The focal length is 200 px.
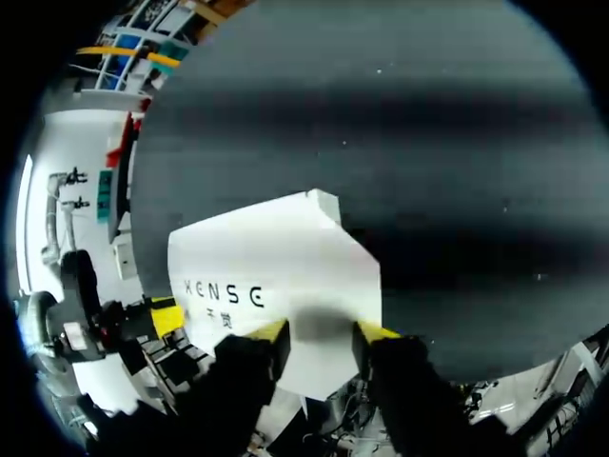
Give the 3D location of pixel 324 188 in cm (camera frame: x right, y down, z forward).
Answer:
(0.5, -4.3, 14.9)

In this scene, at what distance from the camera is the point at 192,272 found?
17.6cm

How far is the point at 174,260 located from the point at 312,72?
254mm

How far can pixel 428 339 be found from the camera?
12.6cm

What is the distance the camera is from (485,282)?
0.104m

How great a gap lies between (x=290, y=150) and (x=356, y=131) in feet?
0.193

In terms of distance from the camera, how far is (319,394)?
117mm

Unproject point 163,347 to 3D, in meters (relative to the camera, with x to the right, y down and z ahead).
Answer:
(-1.868, 1.234, 1.609)

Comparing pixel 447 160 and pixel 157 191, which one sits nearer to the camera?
pixel 447 160

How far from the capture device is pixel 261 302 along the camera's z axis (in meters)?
0.132

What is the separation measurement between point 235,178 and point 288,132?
76mm

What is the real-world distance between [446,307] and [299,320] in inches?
4.20

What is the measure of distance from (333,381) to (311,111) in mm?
209

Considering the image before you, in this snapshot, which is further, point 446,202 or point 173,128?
point 173,128

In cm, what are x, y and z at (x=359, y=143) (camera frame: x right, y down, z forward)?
(3.0, -7.5, 13.3)

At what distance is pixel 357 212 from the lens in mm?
141

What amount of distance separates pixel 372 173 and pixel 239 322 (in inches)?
5.98

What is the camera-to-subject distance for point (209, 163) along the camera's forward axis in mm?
208

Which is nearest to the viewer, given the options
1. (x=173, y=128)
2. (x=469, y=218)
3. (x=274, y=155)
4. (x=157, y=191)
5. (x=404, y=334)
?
(x=469, y=218)

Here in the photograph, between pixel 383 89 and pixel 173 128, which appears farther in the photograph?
pixel 173 128

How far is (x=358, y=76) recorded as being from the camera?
0.123 meters

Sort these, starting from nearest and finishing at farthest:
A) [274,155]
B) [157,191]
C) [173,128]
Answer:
[274,155] → [173,128] → [157,191]

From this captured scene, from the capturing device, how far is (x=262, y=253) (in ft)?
0.432
